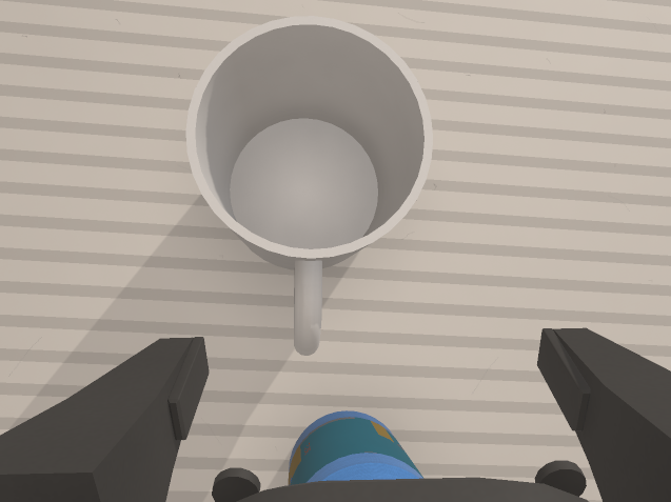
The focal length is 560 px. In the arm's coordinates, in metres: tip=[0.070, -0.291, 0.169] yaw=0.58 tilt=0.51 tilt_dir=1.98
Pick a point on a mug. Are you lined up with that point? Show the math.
Mug: pixel (309, 147)
Spot straight below the gripper: (323, 314)
Offset right in the picture ~ -0.006 m
Offset up in the picture ~ 0.086 m
Picture right, in the arm's axes = (cos(yaw), sin(yaw)) = (cos(0.58), sin(0.58)) = (0.836, 0.548)
Picture up, in the arm's axes = (-sin(yaw), cos(yaw)) = (-0.548, 0.836)
Move = offset right * picture right + offset up * picture up = -0.006 * (0.836, 0.548) + 0.086 * (-0.548, 0.836) = (-0.052, 0.069) m
Target = tip + move = (0.070, -0.291) + (-0.052, 0.069) = (0.018, -0.222) m
Distance to move = sqrt((-0.052)**2 + 0.069**2) = 0.086 m
Lined up (within 0.02 m)? 0.086 >= 0.02, so no
